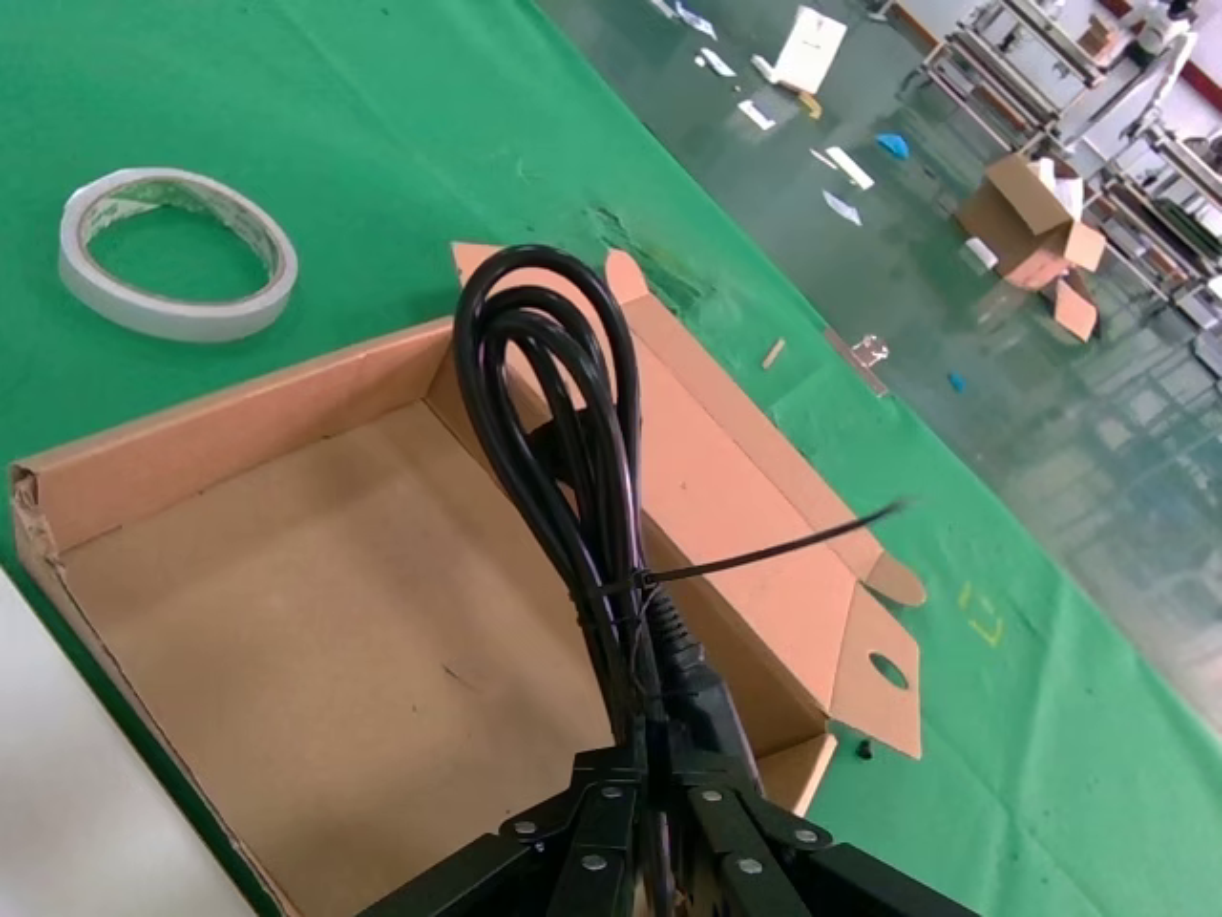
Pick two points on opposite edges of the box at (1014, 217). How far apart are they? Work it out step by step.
True span ≈ 61.2 cm
Edges: (982, 185), (1067, 270)
Apparent span = √((1067 − 982)² + (270 − 185)²) = 120 px
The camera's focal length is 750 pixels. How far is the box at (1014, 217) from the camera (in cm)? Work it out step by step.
Depth = focal length × true span / apparent span = 750 × 61.2 / 120 = 382.5 cm
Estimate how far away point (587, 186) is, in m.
0.574
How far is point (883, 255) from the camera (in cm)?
342.3
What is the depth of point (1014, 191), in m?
3.677
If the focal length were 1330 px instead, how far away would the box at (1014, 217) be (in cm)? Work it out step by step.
Depth = focal length × true span / apparent span = 1330 × 61.2 / 120 = 678.3 cm
